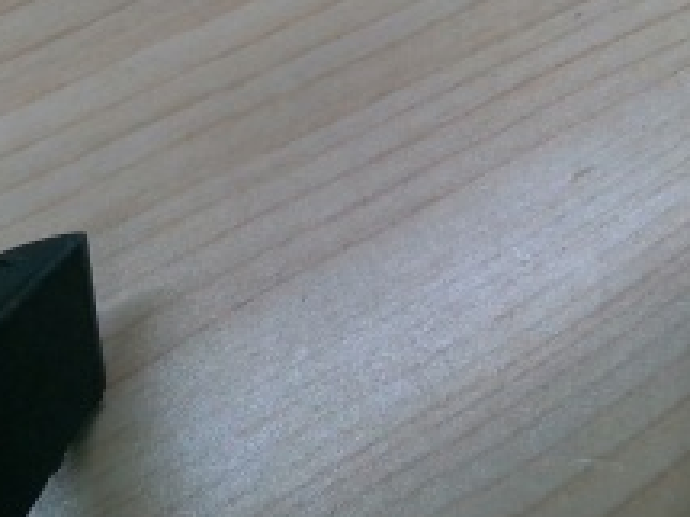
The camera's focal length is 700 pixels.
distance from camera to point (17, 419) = 0.067 metres
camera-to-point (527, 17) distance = 0.120 metres
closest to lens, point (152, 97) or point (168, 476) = point (168, 476)
